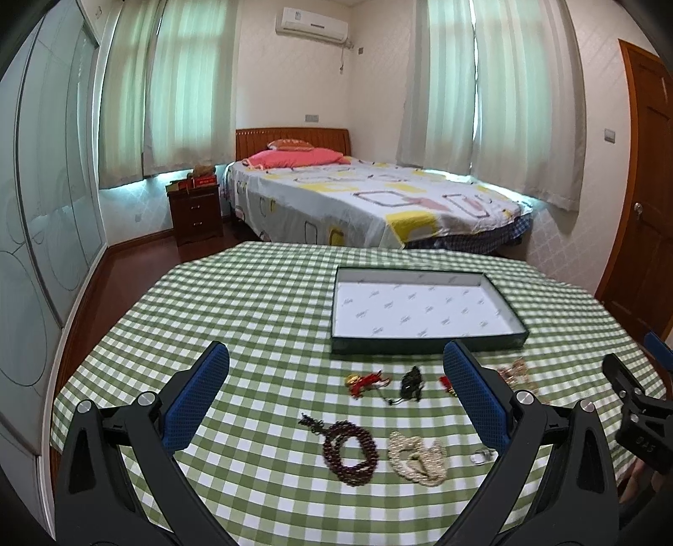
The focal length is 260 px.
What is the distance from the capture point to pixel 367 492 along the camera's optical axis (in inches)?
6.98

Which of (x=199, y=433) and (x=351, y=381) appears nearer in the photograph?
(x=199, y=433)

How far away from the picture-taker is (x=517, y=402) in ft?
0.199

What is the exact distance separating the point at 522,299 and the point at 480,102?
1734mm

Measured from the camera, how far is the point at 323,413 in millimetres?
266

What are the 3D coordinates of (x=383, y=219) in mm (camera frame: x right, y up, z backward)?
(132, 146, -716)

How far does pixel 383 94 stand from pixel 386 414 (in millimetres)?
2824

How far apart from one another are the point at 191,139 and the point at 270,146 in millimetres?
769

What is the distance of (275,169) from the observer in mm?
1847

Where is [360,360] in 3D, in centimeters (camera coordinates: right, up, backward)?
(3.2, -12.4, -34.3)

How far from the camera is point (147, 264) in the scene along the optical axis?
161.4 centimetres

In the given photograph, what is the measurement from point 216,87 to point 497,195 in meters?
2.460

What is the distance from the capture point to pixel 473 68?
4.335ft

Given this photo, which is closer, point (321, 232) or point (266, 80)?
point (321, 232)

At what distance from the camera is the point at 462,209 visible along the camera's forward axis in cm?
105.2

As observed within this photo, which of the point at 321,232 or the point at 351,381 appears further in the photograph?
the point at 321,232

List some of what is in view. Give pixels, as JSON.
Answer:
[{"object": "dark red bead bracelet", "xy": [349, 451]}, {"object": "cream pearl strand", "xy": [417, 453]}]

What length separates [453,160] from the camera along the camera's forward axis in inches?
68.91
